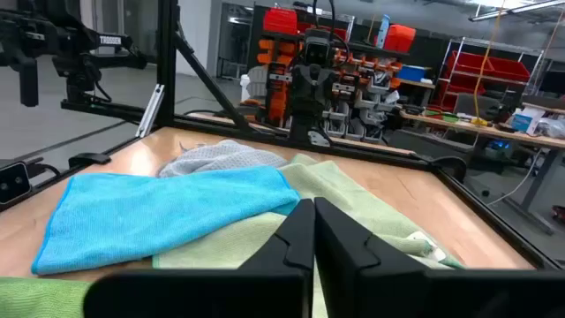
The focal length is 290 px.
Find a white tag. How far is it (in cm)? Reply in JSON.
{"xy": [438, 255], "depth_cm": 36.8}
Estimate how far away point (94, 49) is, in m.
0.740
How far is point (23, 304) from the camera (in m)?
0.226
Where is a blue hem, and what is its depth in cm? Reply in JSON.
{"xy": [48, 229], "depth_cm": 30.7}
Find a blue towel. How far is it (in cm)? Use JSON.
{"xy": [126, 216], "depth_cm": 33.7}
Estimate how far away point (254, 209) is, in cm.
34.4
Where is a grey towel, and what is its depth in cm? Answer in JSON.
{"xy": [228, 155], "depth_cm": 54.1}
